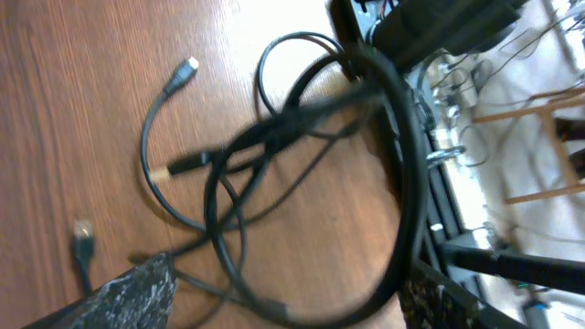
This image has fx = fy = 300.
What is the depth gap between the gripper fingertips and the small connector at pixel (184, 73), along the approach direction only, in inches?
9.4 in
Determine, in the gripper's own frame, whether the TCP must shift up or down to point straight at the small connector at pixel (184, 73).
up
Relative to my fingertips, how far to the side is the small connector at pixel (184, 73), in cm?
left 11.0 cm
